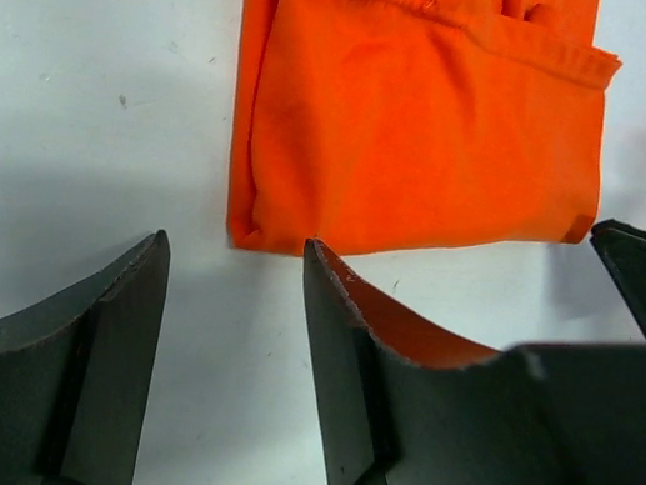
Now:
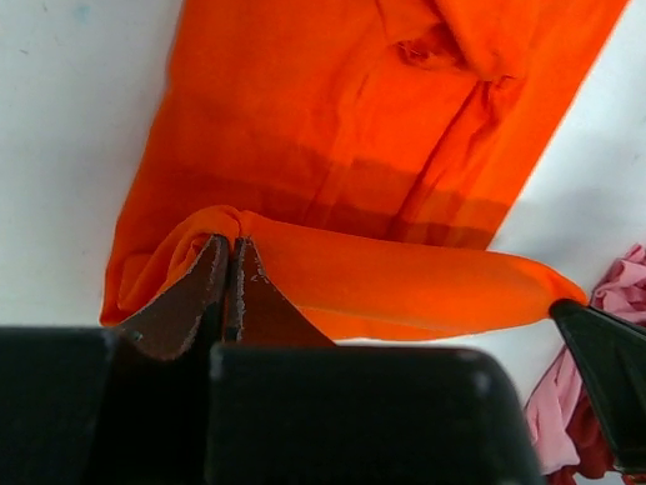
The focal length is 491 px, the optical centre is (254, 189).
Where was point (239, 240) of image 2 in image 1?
on the gripper
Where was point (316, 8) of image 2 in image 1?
out of view
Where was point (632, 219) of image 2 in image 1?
out of view
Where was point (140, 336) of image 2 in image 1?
on the gripper
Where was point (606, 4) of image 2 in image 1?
out of view
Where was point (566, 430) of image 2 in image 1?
out of view
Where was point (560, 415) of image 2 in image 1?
out of view
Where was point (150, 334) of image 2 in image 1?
on the gripper
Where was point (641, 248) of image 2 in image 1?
out of view
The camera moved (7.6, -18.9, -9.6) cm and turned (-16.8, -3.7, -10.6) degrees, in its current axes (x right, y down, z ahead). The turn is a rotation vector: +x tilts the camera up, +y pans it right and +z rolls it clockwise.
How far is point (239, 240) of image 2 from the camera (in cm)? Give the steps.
Match in image 1: it moves with the camera, so can't triangulate
Estimated depth ≈ 14.0 cm
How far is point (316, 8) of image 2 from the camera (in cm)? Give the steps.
Match in image 1: out of view, so can't triangulate
Estimated depth ≈ 19.5 cm
